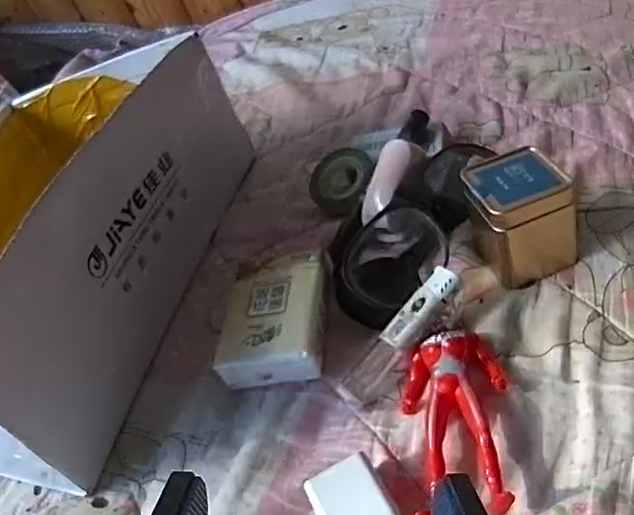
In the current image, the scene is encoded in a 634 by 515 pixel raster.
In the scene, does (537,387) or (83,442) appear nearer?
(537,387)

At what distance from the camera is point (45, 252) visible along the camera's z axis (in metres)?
0.274

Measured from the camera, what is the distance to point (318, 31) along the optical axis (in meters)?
0.664

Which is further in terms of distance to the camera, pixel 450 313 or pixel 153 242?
pixel 153 242

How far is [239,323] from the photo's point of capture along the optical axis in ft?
1.007

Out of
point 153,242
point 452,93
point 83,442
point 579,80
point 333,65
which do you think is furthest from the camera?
point 333,65

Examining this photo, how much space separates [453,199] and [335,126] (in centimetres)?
17.4

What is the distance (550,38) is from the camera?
1.596ft

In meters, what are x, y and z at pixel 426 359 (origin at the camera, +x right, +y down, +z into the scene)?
(0.051, 0.047, 0.268)

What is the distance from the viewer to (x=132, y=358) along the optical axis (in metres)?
0.330

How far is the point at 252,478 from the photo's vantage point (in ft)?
0.832

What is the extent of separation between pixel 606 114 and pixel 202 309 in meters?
0.315

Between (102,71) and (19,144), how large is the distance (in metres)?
0.127

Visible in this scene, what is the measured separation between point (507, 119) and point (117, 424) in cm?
33.7

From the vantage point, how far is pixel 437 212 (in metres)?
0.332

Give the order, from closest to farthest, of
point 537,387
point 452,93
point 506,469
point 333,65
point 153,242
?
point 506,469 → point 537,387 → point 153,242 → point 452,93 → point 333,65

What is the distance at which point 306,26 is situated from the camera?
0.686 meters

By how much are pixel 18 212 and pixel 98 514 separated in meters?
0.339

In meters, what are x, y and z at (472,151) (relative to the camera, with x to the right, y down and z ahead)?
(0.100, -0.070, 0.364)

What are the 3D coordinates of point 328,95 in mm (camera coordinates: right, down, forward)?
(11, -151, 527)

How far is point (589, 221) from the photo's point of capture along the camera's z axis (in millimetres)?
311

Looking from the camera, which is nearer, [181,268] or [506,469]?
[506,469]

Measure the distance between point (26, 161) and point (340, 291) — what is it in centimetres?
37.2
